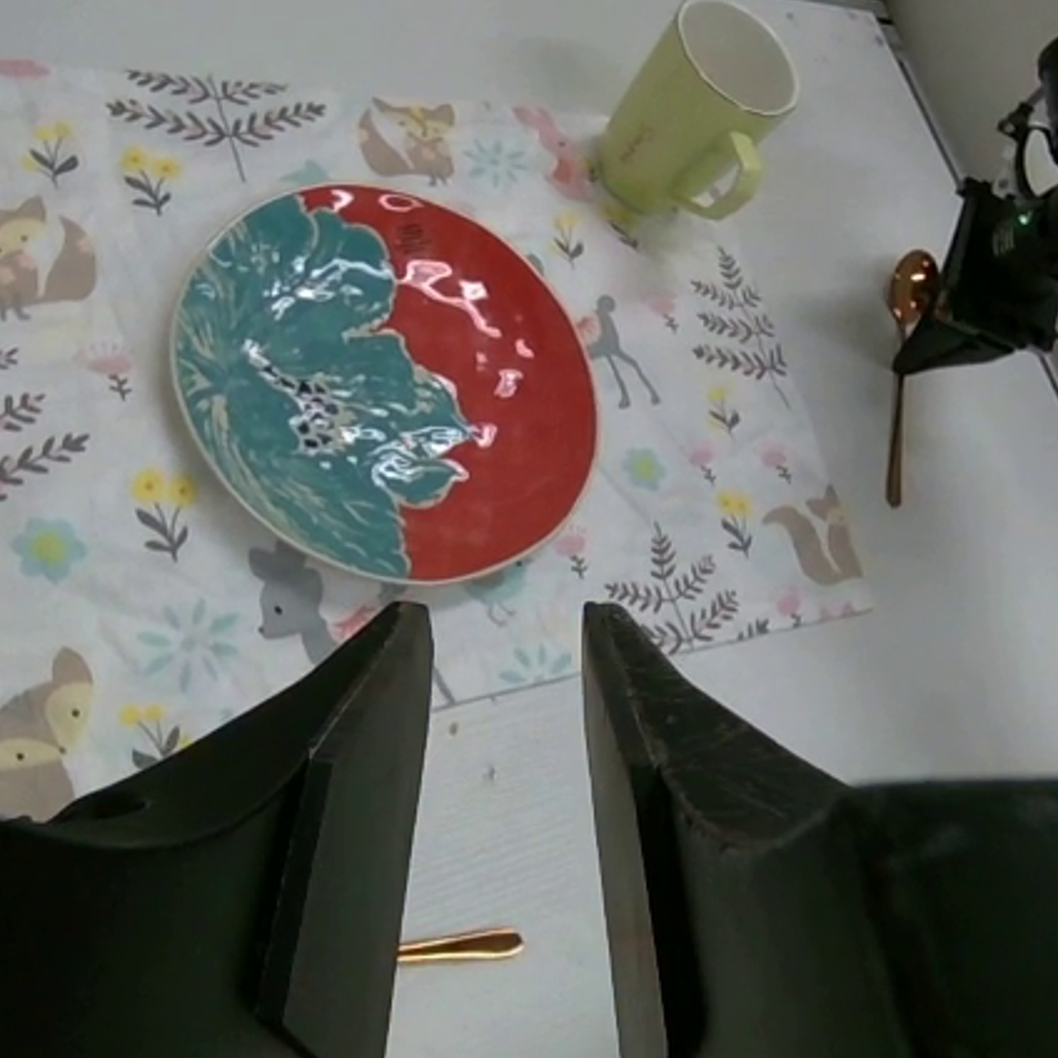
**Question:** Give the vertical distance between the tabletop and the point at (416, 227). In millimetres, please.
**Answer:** 18 millimetres

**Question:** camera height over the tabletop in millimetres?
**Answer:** 419 millimetres

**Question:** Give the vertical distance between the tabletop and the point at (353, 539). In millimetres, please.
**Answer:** 17 millimetres

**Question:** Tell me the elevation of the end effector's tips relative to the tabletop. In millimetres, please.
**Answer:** 287 millimetres

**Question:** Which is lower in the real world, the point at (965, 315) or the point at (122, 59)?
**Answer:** the point at (122, 59)

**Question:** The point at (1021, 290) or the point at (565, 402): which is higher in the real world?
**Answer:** the point at (1021, 290)

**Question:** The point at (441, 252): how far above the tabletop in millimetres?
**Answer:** 16 millimetres

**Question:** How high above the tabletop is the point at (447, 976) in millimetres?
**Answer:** 0 millimetres

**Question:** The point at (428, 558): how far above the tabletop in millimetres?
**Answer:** 20 millimetres

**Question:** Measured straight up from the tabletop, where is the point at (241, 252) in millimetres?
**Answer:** 19 millimetres

